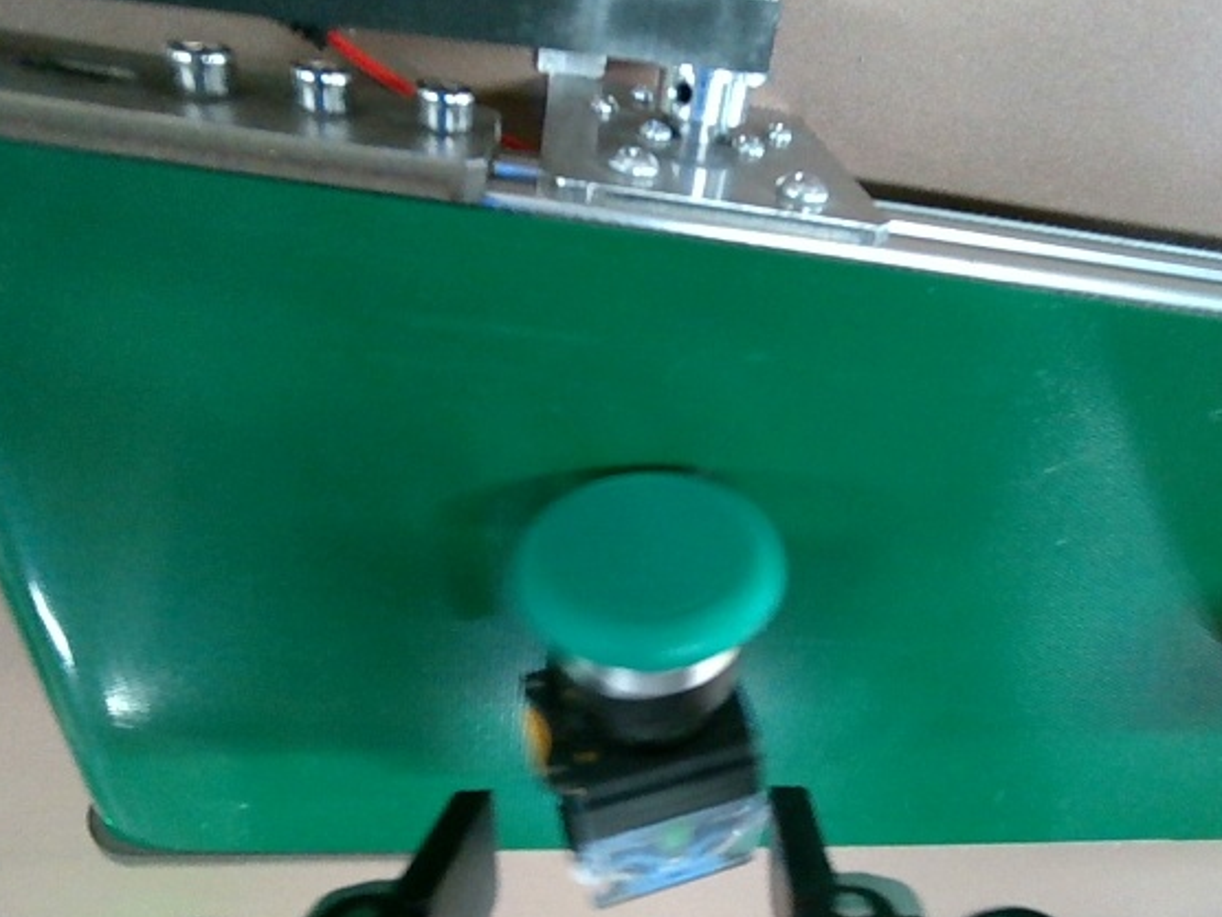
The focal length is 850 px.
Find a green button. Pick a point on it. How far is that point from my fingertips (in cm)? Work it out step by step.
Where the fingertips would meet: at (633, 833), depth ≈ 16.4 cm
Green button: at (647, 568), depth ≈ 12.9 cm
Ahead = object depth − fingertip depth = 12.9 − 16.4 = -3.5 cm
Right of the fingertips ≈ 0.4 cm
Down from the fingertips ≈ -5.4 cm
Straight-line distance = √(ahead² + right² + down²) = √((-3.5)² + 0.4² + (-5.4)²) = 6.4 cm
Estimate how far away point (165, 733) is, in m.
0.160
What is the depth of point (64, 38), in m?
0.148
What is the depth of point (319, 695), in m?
0.159
